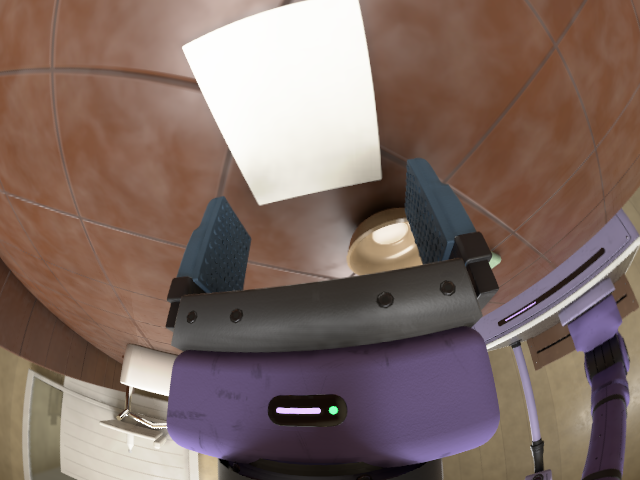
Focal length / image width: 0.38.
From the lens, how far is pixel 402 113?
126mm

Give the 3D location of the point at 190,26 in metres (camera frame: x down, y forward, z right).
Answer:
(-0.106, 0.076, -0.064)

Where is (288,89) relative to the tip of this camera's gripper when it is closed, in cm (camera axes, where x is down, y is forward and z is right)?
(-5.8, -2.0, -1.6)

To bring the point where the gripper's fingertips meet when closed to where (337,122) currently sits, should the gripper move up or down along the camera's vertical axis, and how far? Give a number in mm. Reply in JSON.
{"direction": "up", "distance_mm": 46}

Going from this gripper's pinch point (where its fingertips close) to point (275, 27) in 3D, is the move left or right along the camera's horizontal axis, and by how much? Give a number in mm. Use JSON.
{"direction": "left", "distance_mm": 20}

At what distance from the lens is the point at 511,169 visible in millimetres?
157

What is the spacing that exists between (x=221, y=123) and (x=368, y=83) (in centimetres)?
8.4

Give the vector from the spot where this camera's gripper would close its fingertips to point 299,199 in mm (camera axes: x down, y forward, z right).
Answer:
(-9, 45, -14)

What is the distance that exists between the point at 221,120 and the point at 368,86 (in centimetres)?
8.3

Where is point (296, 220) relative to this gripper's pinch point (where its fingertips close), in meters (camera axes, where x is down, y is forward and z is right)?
(0.005, 0.062, -0.018)

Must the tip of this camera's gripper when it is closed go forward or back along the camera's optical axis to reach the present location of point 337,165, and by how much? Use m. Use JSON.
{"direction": "forward", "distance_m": 0.021}

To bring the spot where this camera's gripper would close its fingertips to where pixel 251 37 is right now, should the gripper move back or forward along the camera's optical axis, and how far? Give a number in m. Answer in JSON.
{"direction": "back", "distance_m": 0.044}

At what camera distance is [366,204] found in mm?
183

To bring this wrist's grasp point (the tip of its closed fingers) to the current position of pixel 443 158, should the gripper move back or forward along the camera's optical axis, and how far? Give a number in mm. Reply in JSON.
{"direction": "forward", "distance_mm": 21}

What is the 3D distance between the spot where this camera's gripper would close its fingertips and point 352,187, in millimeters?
49

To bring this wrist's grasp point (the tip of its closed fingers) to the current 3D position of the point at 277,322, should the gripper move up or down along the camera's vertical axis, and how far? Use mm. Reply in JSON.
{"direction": "down", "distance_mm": 43}

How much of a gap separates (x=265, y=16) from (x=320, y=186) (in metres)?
0.112

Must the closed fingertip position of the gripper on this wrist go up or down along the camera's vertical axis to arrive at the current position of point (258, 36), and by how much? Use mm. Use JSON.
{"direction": "up", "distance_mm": 77}

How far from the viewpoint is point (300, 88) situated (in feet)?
0.361

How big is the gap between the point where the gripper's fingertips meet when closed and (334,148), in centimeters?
3.8
